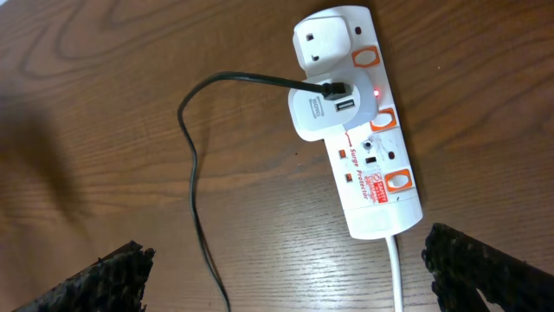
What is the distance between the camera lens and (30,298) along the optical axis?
513 millimetres

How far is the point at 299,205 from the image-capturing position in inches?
11.79

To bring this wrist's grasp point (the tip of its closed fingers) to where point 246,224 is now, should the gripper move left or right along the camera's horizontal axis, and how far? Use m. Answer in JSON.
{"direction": "left", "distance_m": 0.032}

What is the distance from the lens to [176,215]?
361 mm

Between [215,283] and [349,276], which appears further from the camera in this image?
[215,283]

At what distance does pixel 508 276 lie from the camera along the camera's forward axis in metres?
0.063

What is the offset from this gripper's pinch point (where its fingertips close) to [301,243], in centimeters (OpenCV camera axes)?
(3.0, 6.2, 21.0)

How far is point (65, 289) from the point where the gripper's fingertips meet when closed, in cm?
5.7

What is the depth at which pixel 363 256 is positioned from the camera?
28.3 cm

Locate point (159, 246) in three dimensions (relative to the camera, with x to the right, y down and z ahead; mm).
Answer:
(-155, 124, 379)

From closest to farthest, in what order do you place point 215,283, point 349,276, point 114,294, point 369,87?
point 114,294 < point 369,87 < point 349,276 < point 215,283

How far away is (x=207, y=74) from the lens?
317 millimetres

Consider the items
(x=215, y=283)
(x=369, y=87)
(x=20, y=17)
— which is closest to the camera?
(x=369, y=87)

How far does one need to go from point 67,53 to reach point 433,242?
1.584 ft

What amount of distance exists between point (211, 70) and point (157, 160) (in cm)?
13.6

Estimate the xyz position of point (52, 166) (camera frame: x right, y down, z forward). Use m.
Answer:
(-0.348, 0.019, 0.437)

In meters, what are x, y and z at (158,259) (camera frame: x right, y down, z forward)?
(-0.158, 0.144, 0.383)

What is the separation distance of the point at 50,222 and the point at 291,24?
48.9 cm

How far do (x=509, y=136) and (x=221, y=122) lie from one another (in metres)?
0.270

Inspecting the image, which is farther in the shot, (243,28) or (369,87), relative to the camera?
(243,28)

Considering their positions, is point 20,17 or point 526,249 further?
point 20,17

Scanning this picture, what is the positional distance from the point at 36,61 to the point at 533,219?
2.052ft

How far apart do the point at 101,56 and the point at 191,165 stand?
19.3cm

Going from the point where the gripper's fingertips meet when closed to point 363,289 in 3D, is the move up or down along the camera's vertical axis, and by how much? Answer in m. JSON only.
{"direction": "down", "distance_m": 0.103}

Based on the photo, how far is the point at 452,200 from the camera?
249 mm

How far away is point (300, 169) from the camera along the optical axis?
0.292 meters

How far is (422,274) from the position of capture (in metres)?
0.265
